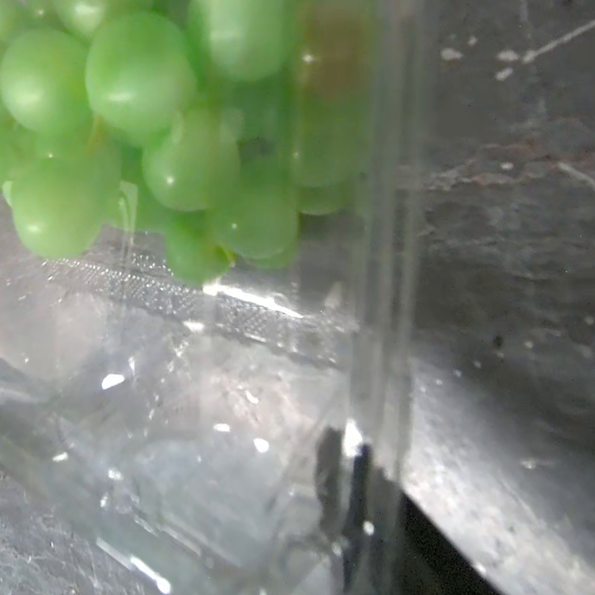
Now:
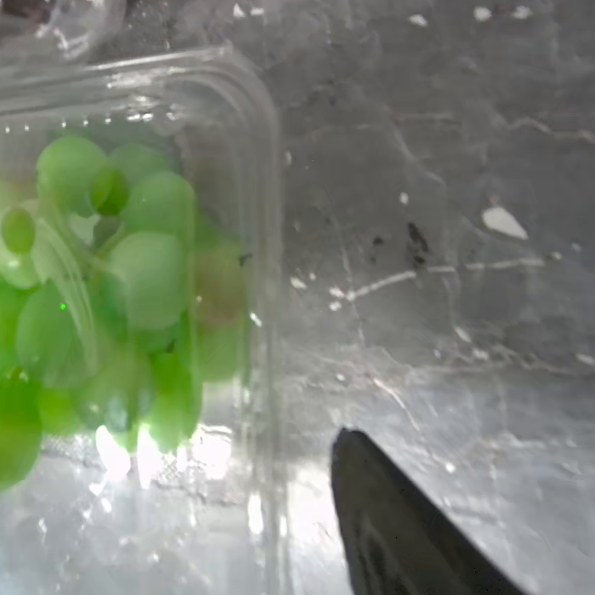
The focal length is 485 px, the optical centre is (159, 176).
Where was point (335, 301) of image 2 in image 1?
[505, 67]
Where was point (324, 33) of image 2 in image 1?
out of view
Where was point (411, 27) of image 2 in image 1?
out of view
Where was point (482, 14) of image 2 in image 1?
out of view
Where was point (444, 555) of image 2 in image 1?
on the gripper
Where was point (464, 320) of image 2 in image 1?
out of view
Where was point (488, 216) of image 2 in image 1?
out of view
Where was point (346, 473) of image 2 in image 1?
on the gripper
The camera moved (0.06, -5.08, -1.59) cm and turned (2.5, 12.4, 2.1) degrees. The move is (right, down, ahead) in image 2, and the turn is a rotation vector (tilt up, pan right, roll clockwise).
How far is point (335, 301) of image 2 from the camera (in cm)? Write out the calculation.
In image 1: (505, 67)
Lens distortion: small, but non-square pixels can throw off triangulation
Depth ≈ 13.2 cm
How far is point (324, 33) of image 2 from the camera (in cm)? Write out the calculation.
In image 1: out of view, so can't triangulate
Depth ≈ 13.2 cm
